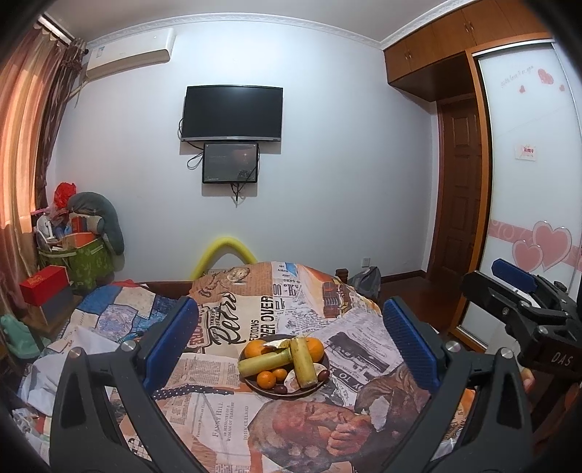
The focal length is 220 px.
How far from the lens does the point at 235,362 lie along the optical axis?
0.419 meters

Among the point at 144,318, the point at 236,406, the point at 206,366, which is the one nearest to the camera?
the point at 236,406

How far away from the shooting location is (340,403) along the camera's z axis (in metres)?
0.320

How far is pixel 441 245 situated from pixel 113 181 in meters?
3.107

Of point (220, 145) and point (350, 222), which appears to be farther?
point (350, 222)

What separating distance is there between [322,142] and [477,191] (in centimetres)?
151.0

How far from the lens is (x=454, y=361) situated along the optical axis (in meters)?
0.053

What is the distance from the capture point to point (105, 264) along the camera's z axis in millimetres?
1245

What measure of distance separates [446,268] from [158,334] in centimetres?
252.5

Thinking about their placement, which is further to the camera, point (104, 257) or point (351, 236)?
point (351, 236)

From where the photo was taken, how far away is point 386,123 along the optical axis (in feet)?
5.846

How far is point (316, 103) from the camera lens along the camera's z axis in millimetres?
1588

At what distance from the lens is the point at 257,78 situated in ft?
4.671

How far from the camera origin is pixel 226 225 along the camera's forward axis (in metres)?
1.627

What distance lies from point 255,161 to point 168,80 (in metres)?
1.020

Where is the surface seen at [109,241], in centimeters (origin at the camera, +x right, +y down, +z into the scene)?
(-136.5, 5.3, 126.0)

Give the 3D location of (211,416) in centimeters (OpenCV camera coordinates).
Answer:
(-13.7, 30.8, 26.6)

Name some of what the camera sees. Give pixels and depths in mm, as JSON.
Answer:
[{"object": "fruit plate", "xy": [255, 386], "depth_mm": 357}, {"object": "newspaper-print cloth", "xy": [218, 400], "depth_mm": 308}]
